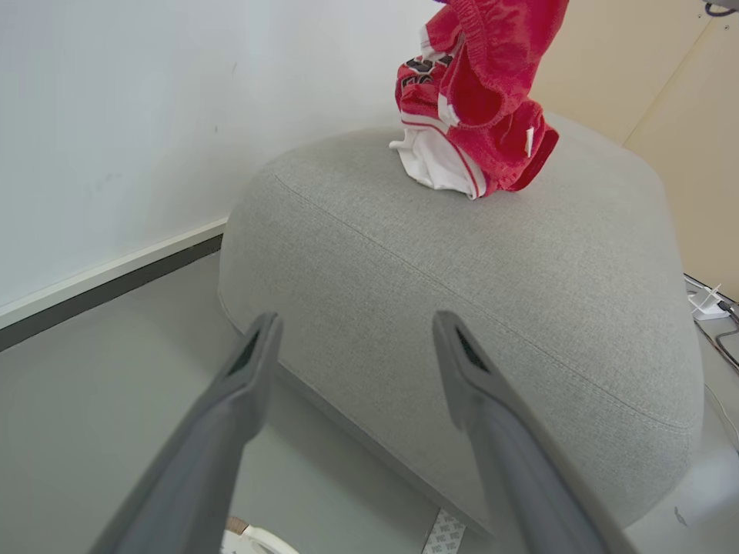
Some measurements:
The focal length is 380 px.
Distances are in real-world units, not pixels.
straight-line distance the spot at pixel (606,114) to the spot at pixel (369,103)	748 mm.
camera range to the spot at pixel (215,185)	671 mm.
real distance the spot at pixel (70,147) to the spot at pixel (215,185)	256 mm.
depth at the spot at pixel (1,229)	406 mm.
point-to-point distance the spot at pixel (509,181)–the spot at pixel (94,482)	588 mm.
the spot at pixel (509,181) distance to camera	427 mm.
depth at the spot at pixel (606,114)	1173 mm.
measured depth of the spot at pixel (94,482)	397 mm.
